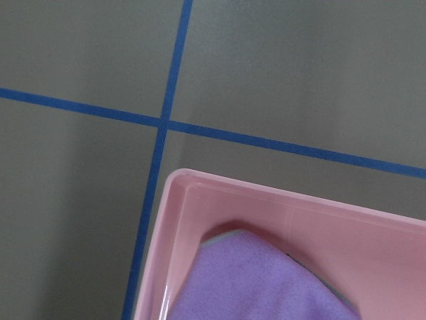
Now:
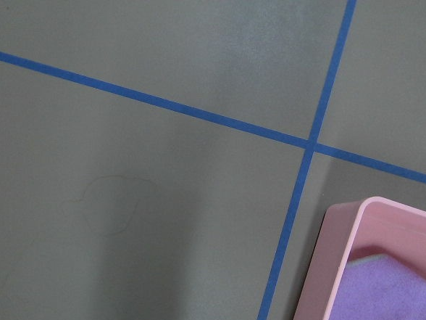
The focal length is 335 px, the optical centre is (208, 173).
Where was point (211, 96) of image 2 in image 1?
[56, 81]
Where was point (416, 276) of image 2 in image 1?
[271, 249]
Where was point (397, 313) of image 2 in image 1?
[253, 289]
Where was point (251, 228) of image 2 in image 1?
[108, 216]
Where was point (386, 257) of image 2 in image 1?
[242, 231]
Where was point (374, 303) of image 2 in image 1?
[232, 281]
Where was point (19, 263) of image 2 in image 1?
out of view
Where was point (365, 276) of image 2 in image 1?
[221, 253]
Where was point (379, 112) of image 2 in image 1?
[233, 83]
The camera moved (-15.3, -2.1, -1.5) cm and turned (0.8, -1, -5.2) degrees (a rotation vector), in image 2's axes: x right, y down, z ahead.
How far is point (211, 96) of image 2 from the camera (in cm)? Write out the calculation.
In image 1: (56, 81)
Lens distortion: small
Without the rotation = (56, 81) rotated by (-0.8, 1, 5.2) degrees = (72, 74)
Parallax in x = 72 − 211 = -139 px
Pixels from centre = 72 − 208 = -136 px
Depth = (focal length × move right − pixels from centre × move ahead) / parallax = (335 × (-15.3) − (-136) × (-1.5)) / (-139) = (-5125.5 − 204) / (-139) = -5329.5 / (-139) = 38.3 cm
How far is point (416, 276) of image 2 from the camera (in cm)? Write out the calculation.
In image 1: (271, 249)
Lens distortion: small
Without the rotation = (271, 249) rotated by (-0.8, 1, 5.2) degrees = (270, 260)
Parallax in x = 270 − 416 = -146 px
Pixels from centre = 270 − 208 = 62 px
Depth = (focal length × move right − pixels from centre × move ahead) / parallax = (335 × (-15.3) − 62 × (-1.5)) / (-146) = (-5125.5 − (-93)) / (-146) = -5032.5 / (-146) = 34.5 cm
